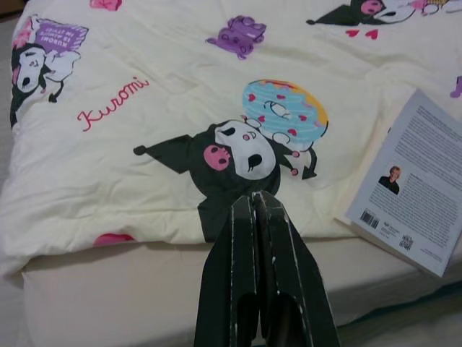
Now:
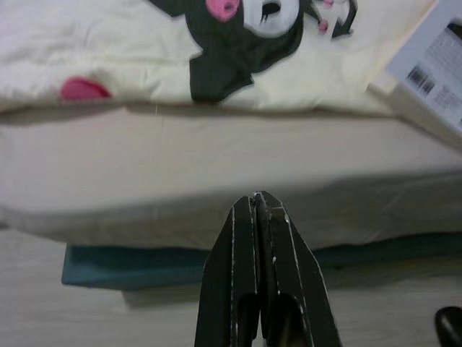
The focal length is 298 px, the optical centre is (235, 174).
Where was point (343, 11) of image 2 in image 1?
[307, 160]
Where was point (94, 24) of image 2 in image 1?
[115, 182]
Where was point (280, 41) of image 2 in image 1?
[265, 182]
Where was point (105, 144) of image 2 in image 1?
[131, 280]
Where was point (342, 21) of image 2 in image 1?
[307, 167]
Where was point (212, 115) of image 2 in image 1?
hidden
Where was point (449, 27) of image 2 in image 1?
[380, 180]
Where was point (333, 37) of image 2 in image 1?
[303, 179]
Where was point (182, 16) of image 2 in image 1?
[187, 171]
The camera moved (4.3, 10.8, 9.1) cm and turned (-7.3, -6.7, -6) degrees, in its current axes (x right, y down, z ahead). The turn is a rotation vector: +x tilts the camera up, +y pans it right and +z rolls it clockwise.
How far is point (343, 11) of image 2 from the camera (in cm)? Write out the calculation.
In image 1: (307, 160)
Lens distortion: small
Without the rotation = (307, 160) rotated by (7.3, 6.7, 6) degrees = (350, 130)
Disparity in y = 130 - 11 = 119 px
Pixels from centre = 130 - 174 = -44 px
Depth = (focal length × move down - pixels from centre × move ahead) / disparity = (298 × 10.8 - (-44) × 9.1) / 119 = (3218.4 - (-400.4)) / 119 = 3618.8 / 119 = 30.4 cm
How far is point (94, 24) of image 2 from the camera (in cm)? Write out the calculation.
In image 1: (115, 182)
Lens distortion: small
Without the rotation = (115, 182) rotated by (7.3, 6.7, 6) degrees = (155, 134)
Disparity in y = 134 - 24 = 110 px
Pixels from centre = 134 - 174 = -40 px
Depth = (focal length × move down - pixels from centre × move ahead) / disparity = (298 × 10.8 - (-40) × 9.1) / 110 = (3218.4 - (-364)) / 110 = 3582.4 / 110 = 32.6 cm
